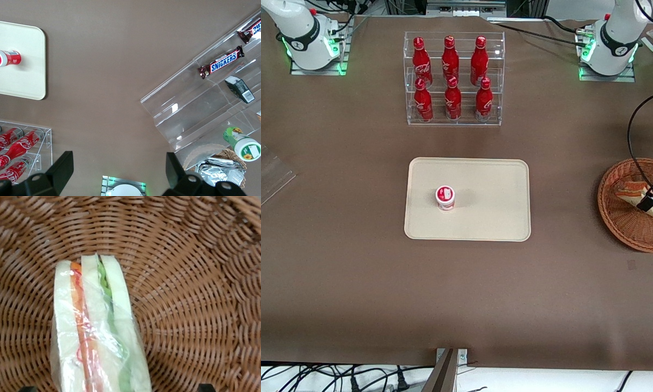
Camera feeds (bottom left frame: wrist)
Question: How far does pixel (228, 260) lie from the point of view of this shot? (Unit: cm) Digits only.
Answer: 22

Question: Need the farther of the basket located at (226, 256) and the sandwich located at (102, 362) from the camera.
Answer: basket

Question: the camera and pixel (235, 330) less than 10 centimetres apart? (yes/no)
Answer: no

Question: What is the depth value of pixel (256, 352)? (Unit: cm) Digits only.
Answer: 22

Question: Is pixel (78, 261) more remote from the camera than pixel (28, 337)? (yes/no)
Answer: no

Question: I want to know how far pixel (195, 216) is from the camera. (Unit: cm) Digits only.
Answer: 22

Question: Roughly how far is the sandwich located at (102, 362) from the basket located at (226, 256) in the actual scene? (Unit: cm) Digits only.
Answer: 14

